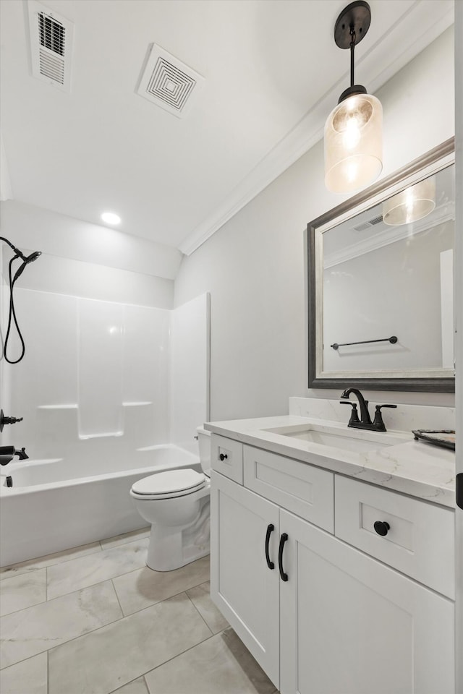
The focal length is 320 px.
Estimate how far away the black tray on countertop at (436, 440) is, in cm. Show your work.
Edge pixels: (414, 438), (455, 440)
Physical size ≈ 12.6 cm
Size in pixels = √((455 − 414)² + (440 − 438)²) = 41 px
Distance from the camera = focal length × physical size ÷ size in pixels = 320 × 12.6 ÷ 41 = 98.3 cm
